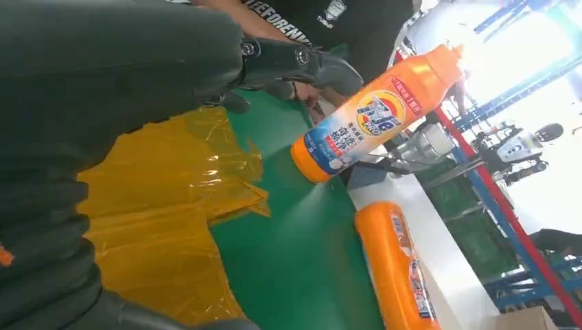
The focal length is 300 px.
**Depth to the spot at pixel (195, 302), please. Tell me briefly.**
Roughly 246 millimeters from the viewpoint.

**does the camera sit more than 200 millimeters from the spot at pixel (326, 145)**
Yes

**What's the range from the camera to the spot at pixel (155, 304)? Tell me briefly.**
Approximately 224 millimeters.

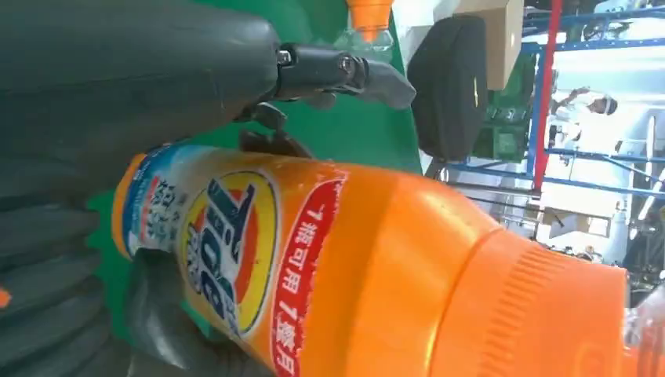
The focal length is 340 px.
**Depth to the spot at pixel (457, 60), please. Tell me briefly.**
Roughly 579 millimeters from the viewpoint.

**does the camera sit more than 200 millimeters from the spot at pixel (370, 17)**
Yes

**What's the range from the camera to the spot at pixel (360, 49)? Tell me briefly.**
Approximately 475 millimeters.

